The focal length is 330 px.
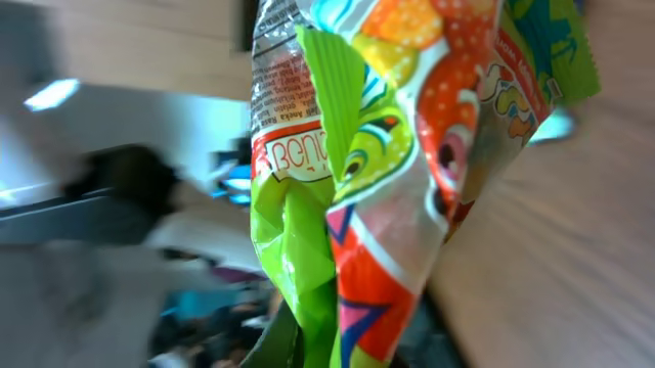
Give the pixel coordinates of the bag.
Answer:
[379,153]

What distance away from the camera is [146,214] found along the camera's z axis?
0.305 meters

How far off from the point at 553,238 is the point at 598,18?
0.172 metres

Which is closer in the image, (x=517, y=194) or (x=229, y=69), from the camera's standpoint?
(x=517, y=194)

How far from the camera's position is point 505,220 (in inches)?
12.64

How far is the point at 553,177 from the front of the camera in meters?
0.274

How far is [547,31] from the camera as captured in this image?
13.5 centimetres

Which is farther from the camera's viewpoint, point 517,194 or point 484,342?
point 484,342

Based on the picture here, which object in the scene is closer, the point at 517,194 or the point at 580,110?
the point at 580,110

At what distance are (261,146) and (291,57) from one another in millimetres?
27

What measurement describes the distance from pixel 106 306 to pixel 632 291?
4503mm

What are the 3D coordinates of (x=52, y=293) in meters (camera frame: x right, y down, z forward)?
(-2.863, 1.174, 3.460)

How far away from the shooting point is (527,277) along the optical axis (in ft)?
0.957

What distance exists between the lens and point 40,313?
3366 mm

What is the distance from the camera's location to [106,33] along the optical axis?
0.665 m

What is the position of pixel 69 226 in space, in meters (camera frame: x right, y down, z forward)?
(-0.229, 0.039, 0.295)

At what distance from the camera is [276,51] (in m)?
0.097

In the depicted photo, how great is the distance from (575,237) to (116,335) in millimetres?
4524
